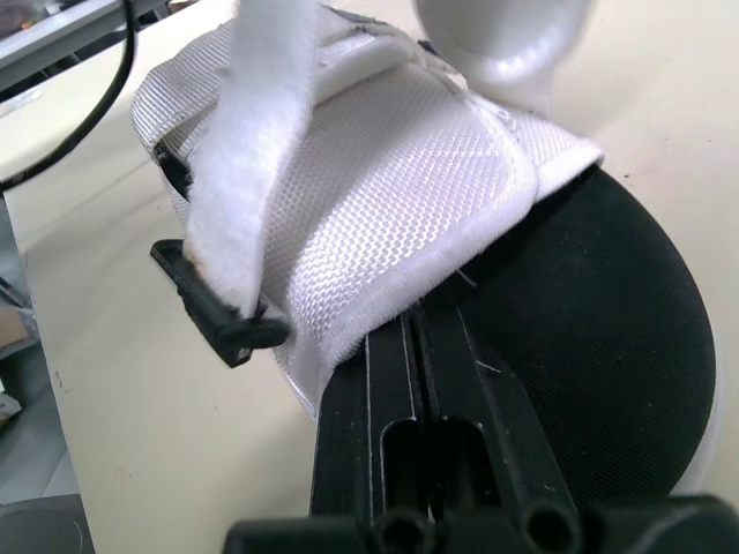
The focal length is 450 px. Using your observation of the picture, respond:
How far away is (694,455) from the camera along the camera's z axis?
3.22 inches

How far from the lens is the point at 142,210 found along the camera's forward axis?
0.23 meters

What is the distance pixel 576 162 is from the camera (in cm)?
10.4

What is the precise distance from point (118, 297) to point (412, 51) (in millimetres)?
159

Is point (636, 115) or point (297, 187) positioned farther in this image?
point (636, 115)

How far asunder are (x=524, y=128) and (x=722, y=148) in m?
0.09

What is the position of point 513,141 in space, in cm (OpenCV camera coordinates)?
(3.0, -2.9, 9.5)

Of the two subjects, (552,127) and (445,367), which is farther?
(552,127)

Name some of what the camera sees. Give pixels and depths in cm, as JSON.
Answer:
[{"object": "black footbed", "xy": [577, 346], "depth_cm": 9.3}, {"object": "woven strap", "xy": [404, 195], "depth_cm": 8.7}]

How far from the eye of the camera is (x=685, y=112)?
165mm

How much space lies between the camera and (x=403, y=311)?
0.253 feet

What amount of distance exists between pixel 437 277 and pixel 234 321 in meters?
0.04

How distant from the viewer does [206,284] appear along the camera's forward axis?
0.09 metres

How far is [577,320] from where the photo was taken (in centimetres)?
9.7

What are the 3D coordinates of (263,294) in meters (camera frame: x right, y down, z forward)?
(-0.021, 0.003, 0.087)

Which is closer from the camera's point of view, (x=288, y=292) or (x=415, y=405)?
(x=415, y=405)

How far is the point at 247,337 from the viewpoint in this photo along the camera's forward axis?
8.3 centimetres

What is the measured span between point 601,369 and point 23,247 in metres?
0.28
